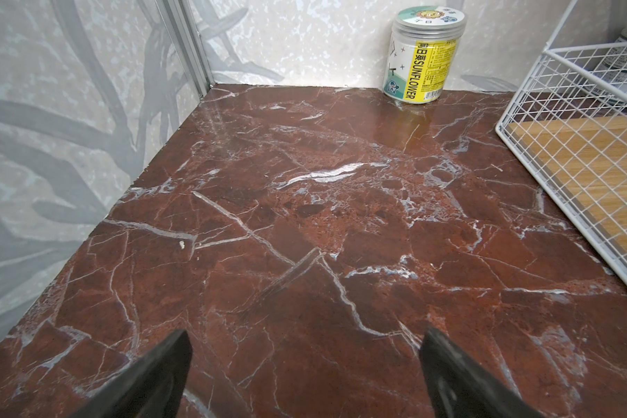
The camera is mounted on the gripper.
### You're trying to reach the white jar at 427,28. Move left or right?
right

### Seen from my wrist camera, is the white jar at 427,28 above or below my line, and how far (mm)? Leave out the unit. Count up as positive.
139

